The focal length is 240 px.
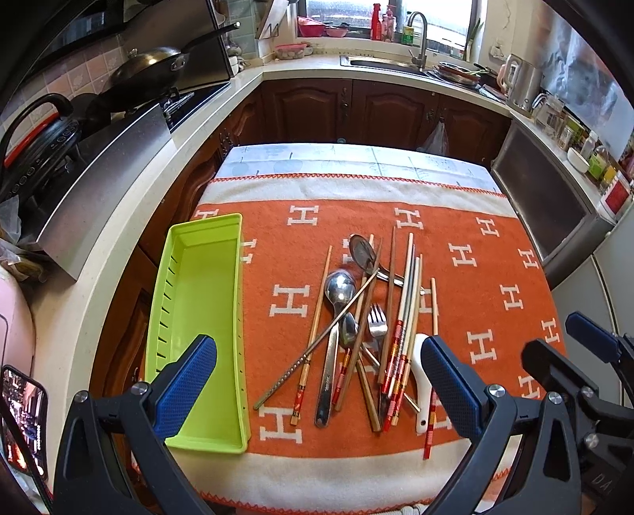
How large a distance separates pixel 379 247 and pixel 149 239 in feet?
1.22

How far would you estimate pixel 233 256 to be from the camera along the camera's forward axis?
338 millimetres

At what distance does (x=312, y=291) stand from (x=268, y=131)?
90.2cm

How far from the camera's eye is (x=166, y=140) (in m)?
0.38

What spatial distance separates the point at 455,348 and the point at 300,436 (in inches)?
8.52

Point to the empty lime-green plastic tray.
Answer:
(205, 285)

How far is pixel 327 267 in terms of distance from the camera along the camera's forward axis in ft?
1.08

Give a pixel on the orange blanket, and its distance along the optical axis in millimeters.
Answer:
(494, 277), 319 millimeters

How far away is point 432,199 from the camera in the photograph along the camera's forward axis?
40.9 cm

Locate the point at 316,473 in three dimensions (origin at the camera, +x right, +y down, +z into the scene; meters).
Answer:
(0.001, 0.218, 0.193)

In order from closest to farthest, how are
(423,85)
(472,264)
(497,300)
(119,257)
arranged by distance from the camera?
(119,257), (497,300), (472,264), (423,85)

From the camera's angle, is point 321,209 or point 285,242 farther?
point 321,209

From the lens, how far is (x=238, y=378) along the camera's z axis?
214 mm

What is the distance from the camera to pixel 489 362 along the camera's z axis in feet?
0.81

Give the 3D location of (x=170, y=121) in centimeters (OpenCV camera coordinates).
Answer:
(-36.2, -37.0, 44.5)

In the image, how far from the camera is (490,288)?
1.012 ft

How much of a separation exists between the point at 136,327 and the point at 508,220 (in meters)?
0.74

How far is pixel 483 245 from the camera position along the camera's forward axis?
353 mm

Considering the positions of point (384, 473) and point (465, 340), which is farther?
point (465, 340)
